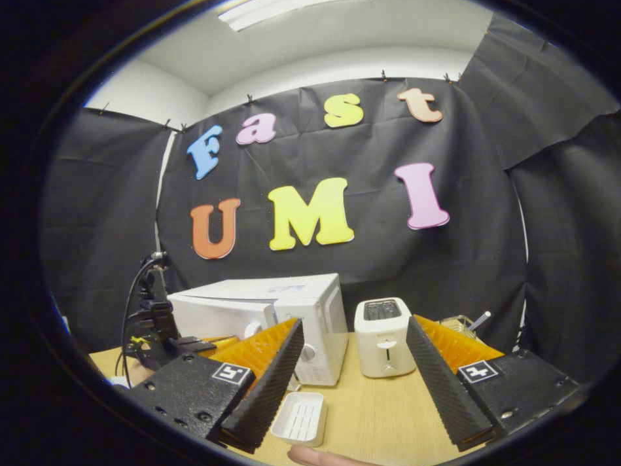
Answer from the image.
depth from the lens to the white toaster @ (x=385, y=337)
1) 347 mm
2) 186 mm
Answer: 1
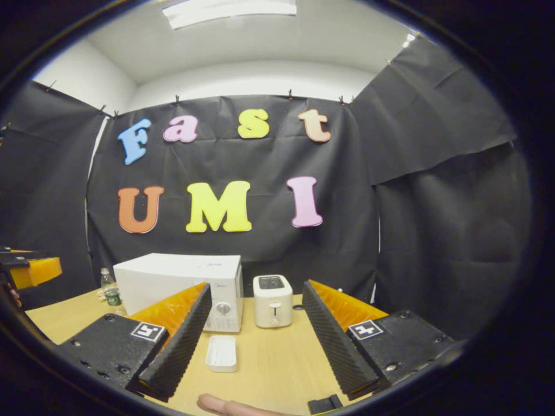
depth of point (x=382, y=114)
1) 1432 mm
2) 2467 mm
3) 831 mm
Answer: 3
